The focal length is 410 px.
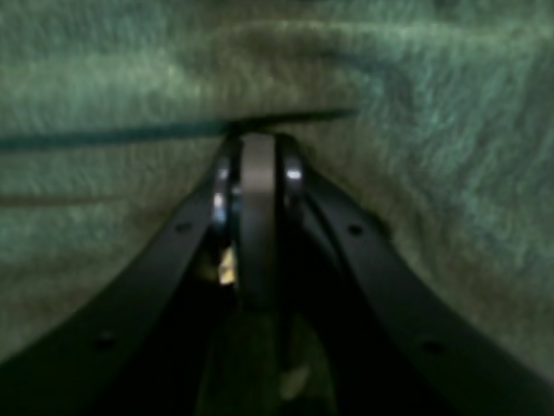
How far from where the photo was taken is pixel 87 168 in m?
0.11

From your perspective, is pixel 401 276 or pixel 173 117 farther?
pixel 173 117

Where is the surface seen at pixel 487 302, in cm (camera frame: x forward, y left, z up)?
(10.8, -5.5, -2.5)

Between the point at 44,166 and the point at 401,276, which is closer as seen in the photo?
the point at 401,276

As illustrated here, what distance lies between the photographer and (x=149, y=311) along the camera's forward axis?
0.205ft

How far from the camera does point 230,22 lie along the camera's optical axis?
112 millimetres

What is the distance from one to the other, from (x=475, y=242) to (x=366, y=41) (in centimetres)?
6.0

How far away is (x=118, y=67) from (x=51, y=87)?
0.02 m

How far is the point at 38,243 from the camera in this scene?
116 millimetres

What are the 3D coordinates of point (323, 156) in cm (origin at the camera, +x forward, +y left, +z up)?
(11.1, -1.2, 1.4)

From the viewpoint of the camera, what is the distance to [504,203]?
4.27 inches

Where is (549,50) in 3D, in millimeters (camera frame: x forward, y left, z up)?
(105, -70, 40)

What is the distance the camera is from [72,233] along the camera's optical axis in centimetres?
11.5

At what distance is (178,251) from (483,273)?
80 millimetres

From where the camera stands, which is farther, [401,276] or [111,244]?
[111,244]

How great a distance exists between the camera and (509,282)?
0.352 ft

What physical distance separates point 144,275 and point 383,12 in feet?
0.30

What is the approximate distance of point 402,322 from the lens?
62 mm

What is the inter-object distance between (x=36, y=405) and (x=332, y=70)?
0.316ft

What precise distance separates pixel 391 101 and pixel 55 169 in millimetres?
96

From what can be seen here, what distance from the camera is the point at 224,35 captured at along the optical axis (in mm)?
110
